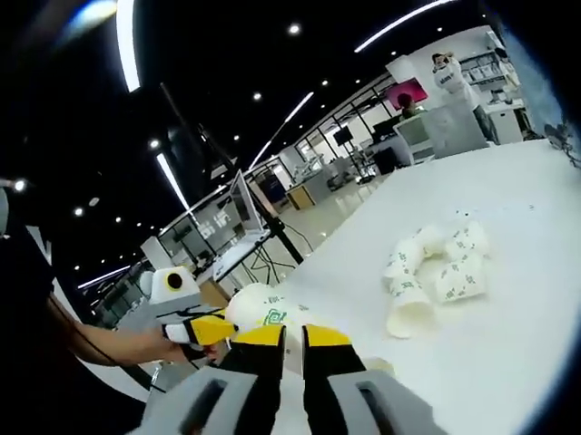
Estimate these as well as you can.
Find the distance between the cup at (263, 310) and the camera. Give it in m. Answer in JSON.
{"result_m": 0.146}
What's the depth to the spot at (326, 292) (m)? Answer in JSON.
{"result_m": 0.450}
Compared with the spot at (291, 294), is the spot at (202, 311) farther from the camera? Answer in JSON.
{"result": false}
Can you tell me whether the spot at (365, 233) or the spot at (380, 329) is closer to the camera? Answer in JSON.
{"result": "spot at (380, 329)"}
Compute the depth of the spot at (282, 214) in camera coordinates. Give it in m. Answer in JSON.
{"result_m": 6.232}
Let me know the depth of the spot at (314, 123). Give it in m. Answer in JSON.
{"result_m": 5.320}
